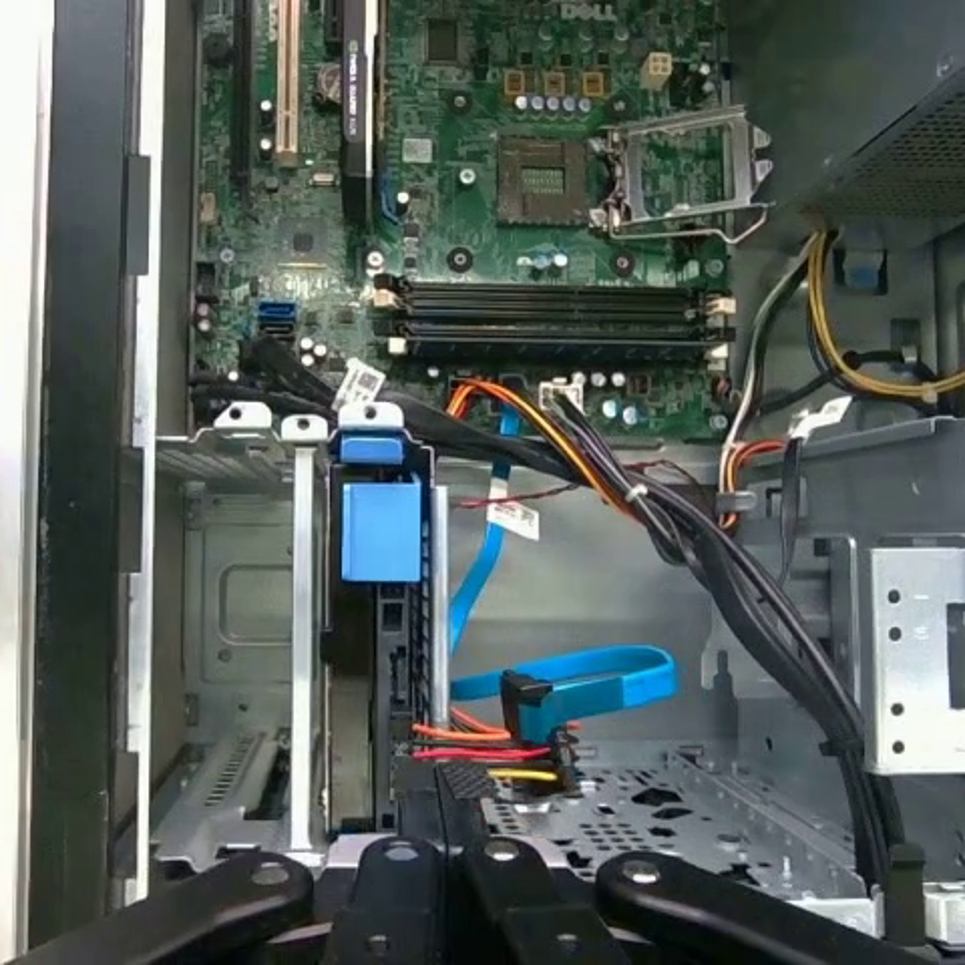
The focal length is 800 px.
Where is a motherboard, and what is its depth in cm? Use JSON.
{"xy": [411, 171], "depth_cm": 36.4}
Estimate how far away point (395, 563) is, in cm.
21.3
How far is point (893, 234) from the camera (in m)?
0.360
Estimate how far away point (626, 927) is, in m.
0.114
